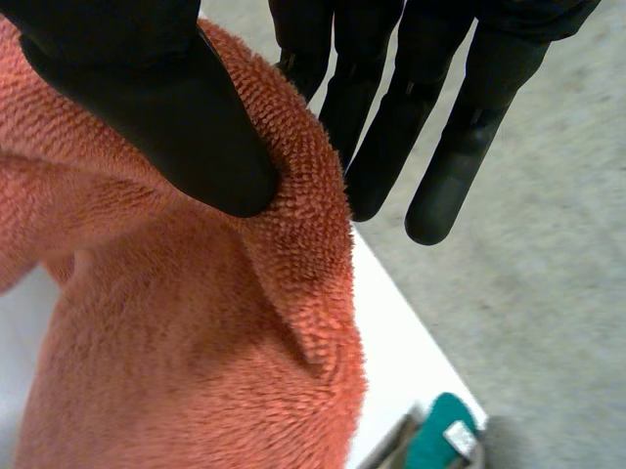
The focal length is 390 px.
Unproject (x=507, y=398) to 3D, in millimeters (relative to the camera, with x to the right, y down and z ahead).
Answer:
(323, 273, 624)

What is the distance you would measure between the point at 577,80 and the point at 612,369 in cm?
41.4

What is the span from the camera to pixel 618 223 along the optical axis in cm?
52.6

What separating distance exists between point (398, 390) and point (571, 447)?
0.333 metres

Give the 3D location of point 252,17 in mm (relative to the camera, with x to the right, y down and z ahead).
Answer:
(-113, -428, 764)

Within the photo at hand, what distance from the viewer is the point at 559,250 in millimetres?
561

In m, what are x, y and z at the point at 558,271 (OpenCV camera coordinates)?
(0.368, 0.059, 0.566)

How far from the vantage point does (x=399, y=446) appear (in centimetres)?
40.6

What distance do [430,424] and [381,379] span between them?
109 mm

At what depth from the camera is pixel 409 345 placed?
1.938 ft

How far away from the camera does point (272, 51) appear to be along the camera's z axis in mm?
751

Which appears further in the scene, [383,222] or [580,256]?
[383,222]

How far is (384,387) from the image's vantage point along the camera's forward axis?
1.563 ft

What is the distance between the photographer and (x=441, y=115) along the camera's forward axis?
61.7 cm

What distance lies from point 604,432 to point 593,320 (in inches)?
6.70

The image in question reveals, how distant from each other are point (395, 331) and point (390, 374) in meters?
0.094

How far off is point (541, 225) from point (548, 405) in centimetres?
28.6

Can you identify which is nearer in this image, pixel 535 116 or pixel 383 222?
pixel 535 116

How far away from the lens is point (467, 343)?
2.111ft

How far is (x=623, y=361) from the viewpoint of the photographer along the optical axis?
540mm

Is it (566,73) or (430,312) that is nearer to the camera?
(566,73)
